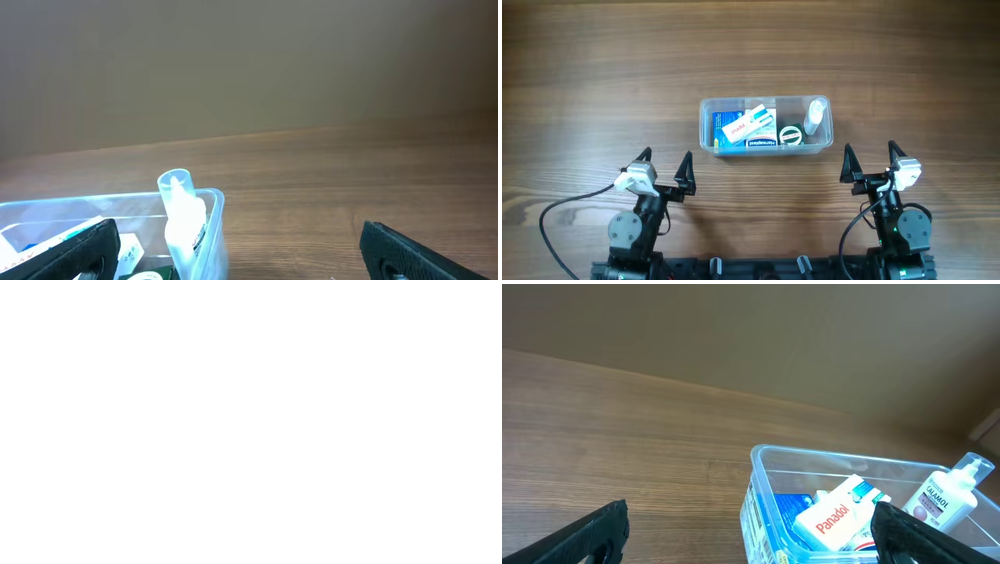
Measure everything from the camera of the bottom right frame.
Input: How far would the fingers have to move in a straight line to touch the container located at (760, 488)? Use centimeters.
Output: The separation between the fingertips and the container located at (760, 488) measures 13.2 centimeters.
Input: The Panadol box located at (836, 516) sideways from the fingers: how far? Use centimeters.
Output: The side offset from the fingertips to the Panadol box located at (836, 516) works out to 8.7 centimeters right.
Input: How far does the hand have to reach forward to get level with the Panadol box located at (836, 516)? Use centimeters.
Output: The fingertips would come level with the Panadol box located at (836, 516) after a forward move of 11.9 centimeters.
